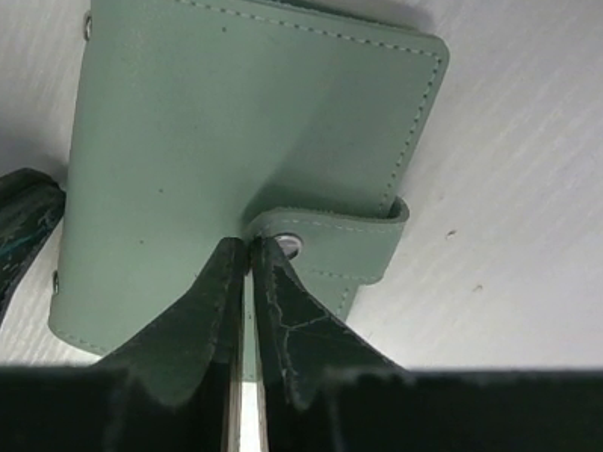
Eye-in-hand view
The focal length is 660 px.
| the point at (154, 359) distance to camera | 3 in |
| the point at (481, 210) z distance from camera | 7 in |
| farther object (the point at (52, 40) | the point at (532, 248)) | the point at (532, 248) |
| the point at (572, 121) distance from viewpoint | 6 in |
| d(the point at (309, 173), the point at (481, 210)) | 2 in |
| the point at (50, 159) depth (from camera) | 6 in |
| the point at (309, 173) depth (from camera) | 6 in |
